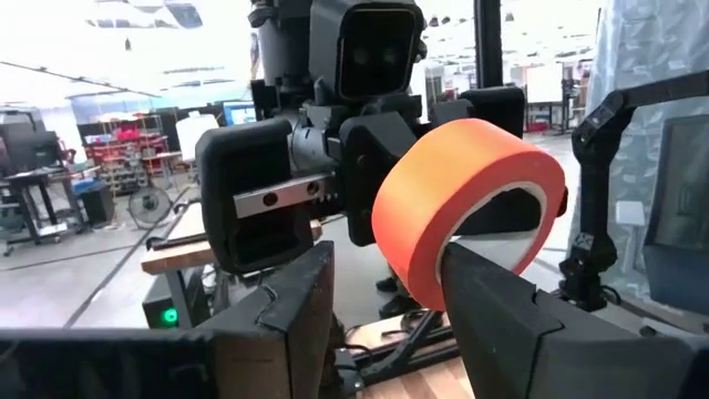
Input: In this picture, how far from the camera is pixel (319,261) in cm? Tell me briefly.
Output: Pixel (319,261) has a depth from the camera of 9 centimetres.
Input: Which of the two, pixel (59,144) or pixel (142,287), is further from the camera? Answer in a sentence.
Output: Of the pair pixel (59,144) and pixel (142,287), the one farther out is pixel (59,144).
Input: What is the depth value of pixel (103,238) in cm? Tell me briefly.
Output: The distance from the camera to pixel (103,238) is 459 centimetres.
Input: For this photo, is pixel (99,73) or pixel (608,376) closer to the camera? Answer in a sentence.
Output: When pixel (99,73) and pixel (608,376) are compared by distance to the camera, the closer is pixel (608,376).
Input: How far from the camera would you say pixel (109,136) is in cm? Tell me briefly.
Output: The depth at pixel (109,136) is 463 centimetres.
